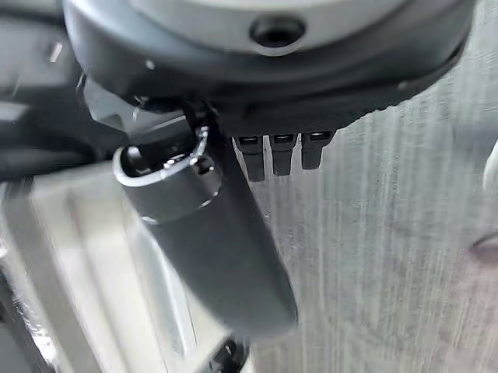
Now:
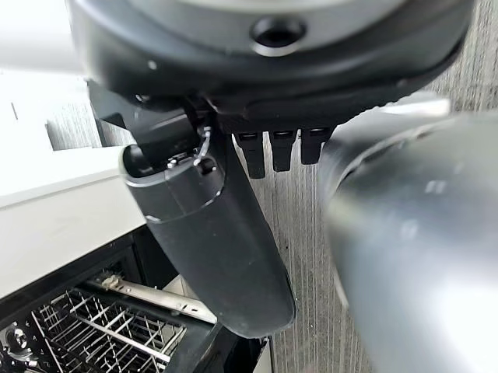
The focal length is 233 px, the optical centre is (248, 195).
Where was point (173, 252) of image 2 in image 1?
on the gripper
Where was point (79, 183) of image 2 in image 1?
out of view
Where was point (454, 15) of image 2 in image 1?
on the gripper
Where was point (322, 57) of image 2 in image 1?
on the gripper
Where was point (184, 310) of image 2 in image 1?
hidden
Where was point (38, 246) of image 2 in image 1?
out of view
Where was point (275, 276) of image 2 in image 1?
on the gripper
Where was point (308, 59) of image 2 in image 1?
on the gripper
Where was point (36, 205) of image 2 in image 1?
out of view
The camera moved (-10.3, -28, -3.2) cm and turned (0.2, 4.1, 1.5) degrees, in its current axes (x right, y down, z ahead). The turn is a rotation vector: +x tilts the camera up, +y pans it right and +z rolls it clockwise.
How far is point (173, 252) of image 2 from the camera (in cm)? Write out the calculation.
Same point in image 1: it moves with the camera, so can't triangulate
Estimated depth ~ 7.6 cm
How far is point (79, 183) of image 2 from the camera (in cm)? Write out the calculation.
Same point in image 1: out of view, so can't triangulate
Estimated depth ~ 34.2 cm
